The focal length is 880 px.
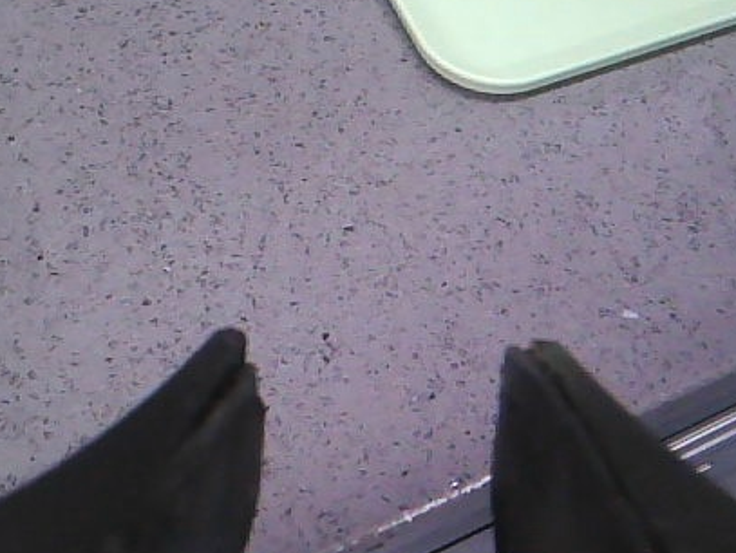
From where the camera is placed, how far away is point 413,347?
0.966 feet

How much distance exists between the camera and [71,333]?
293mm

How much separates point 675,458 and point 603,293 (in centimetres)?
22.2

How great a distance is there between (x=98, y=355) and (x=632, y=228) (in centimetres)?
18.8

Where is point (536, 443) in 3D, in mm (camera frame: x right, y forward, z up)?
(20, 109, -20)

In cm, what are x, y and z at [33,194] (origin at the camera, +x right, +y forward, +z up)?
(-11.7, 31.6, 2.9)

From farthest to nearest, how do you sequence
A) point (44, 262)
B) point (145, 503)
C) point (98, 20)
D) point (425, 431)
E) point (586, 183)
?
point (98, 20) > point (586, 183) > point (44, 262) > point (425, 431) > point (145, 503)

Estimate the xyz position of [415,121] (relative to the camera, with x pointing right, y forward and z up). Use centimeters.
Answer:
(1.8, 33.6, 5.9)

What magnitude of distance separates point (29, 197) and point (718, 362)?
24.2 centimetres

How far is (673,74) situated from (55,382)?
258 mm

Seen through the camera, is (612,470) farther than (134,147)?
No

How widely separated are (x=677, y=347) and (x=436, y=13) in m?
0.164

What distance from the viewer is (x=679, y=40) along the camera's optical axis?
14.05 inches

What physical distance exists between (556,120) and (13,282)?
8.02 inches

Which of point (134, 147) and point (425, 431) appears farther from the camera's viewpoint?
point (134, 147)

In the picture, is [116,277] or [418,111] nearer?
[116,277]

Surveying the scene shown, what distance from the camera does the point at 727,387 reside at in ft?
0.986

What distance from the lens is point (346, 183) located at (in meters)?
0.322

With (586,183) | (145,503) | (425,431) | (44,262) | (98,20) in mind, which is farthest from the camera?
(98,20)

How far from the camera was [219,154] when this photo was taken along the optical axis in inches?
12.84

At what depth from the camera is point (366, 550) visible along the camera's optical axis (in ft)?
0.883

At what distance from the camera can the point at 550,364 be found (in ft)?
0.362

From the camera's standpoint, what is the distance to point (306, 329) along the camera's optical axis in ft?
0.972
